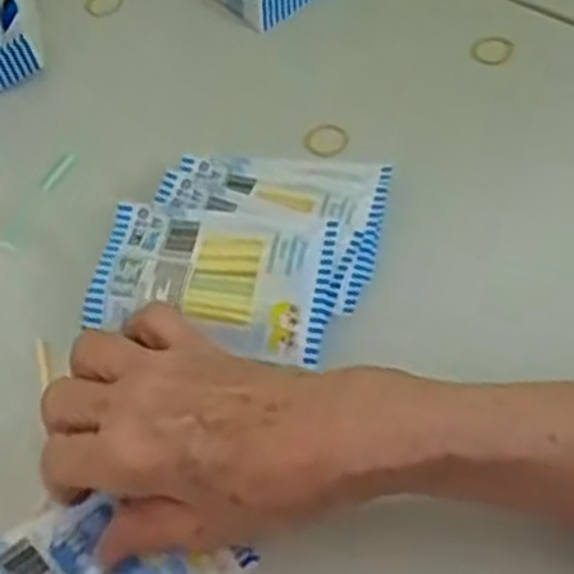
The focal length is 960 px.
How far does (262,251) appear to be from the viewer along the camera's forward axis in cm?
42.0

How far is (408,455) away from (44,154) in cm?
28.7

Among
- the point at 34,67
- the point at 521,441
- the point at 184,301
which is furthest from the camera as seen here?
the point at 34,67

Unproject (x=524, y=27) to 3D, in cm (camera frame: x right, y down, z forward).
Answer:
(13.0, -14.2, 51.6)

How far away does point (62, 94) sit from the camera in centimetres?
54.5

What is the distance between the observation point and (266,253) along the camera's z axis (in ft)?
1.373

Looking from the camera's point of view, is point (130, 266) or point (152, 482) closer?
point (152, 482)

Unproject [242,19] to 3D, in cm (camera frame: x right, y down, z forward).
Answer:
(-2.6, -15.3, 54.2)

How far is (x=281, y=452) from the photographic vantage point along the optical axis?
0.323 m

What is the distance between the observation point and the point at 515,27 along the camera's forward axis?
518mm

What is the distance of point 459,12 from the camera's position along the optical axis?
1.732ft

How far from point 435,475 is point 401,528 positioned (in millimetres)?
56

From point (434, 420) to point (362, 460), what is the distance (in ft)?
0.091

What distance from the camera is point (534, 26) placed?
514 millimetres

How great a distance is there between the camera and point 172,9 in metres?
0.560

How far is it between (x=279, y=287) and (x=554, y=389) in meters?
0.125

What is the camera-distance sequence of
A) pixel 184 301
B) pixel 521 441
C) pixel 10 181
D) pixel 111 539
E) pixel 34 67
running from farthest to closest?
pixel 34 67, pixel 10 181, pixel 184 301, pixel 111 539, pixel 521 441

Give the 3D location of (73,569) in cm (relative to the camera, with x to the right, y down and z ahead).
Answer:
(-8.4, 11.0, 38.6)

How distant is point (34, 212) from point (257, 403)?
0.188 metres

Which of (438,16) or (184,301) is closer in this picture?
(184,301)

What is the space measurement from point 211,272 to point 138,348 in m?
0.058

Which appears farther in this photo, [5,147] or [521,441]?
[5,147]

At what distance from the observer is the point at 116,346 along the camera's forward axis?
381 mm
